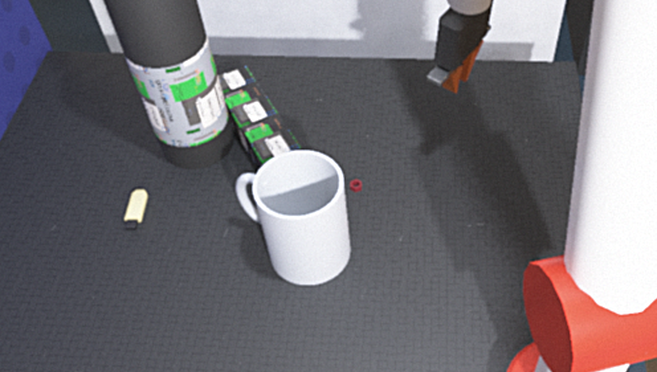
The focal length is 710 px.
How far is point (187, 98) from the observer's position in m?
0.785

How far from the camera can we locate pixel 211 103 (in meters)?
0.812

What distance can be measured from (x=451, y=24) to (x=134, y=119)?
45.4 centimetres

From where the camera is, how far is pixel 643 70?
1.146ft

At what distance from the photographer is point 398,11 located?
1.137 m

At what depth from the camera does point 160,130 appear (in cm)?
82.7

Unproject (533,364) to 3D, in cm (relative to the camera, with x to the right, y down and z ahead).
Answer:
(18.7, 16.3, 62.7)

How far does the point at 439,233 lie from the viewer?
774 millimetres

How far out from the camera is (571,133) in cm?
85.6

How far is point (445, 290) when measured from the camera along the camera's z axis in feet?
2.382

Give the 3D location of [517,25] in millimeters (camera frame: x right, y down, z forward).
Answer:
(304, -258, 1130)

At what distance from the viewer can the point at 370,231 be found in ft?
2.574

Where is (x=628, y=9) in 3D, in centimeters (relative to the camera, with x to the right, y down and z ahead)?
(14.6, -8.6, 33.8)
